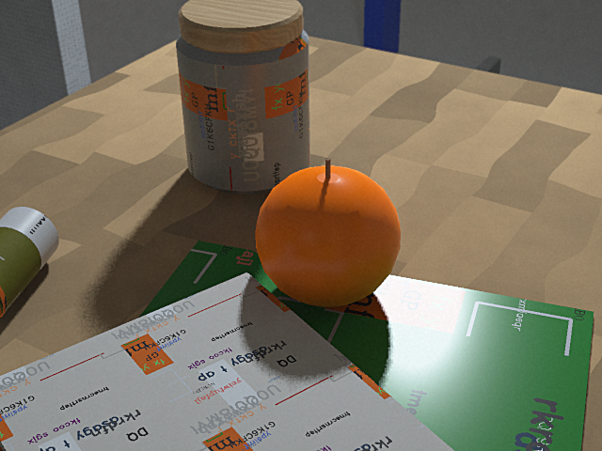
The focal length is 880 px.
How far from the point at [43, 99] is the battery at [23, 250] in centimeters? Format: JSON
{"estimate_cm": 174.5}
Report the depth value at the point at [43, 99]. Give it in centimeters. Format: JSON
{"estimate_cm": 209.7}
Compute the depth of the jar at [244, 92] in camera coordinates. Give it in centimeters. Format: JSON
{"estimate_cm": 49.8}
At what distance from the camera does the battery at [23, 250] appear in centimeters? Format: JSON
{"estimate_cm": 44.7}
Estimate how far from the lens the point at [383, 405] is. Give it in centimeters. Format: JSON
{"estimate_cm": 36.1}
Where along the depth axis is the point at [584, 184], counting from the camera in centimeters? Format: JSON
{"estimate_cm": 54.5}
